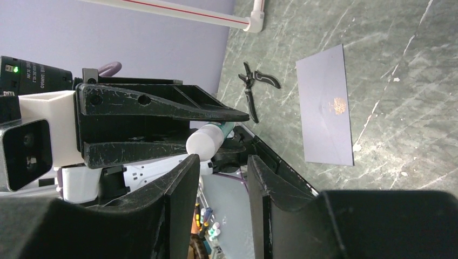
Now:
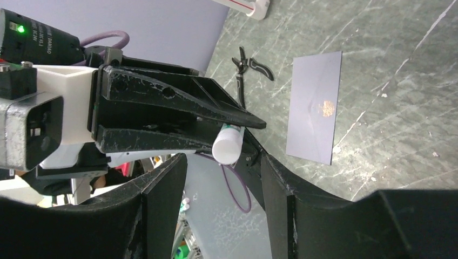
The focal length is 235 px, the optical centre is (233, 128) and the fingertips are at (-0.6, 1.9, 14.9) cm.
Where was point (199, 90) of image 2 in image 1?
[181, 97]
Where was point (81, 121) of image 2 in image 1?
[70, 142]
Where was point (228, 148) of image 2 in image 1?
[199, 141]
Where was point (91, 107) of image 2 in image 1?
[77, 127]
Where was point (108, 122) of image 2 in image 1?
[94, 139]
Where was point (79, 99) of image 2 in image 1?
[64, 121]
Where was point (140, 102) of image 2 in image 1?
[118, 113]
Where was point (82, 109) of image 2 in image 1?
[69, 130]
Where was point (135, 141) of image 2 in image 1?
[120, 154]
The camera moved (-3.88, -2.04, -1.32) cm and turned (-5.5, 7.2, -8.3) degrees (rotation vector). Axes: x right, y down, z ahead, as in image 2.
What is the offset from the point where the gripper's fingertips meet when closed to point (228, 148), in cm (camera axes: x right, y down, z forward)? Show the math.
Same point in image 1: (199, 141)
Lens distortion: small
Without the rotation = (199, 141) rotated by (5.5, -7.2, 8.3) degrees = (168, 111)
Shift in x = 168 - 228 = -60 px
Pixels from centre = 168 - 233 = -65 px
Depth = (focal length * move right - pixels from centre * move ahead) / shift = (235 * (-3.88) - (-65) * (-1.32)) / (-60) = (-911.8 - 85.8) / (-60) = -997.6 / (-60) = 16.6 cm
Right of the camera = (x - centre x) * depth / focal length = (228 - 233) * 16.6 / 235 = -0.4 cm
Down from the camera = (y - centre y) * depth / focal length = (148 - 128) * 16.6 / 235 = 1.4 cm
From the fingertips = (right, down, depth) - fingertips = (-0.4, 1.4, 16.6) - (-0.6, 1.9, 14.9) = (0.2, -0.5, 1.7) cm
Between the fingers? maybe
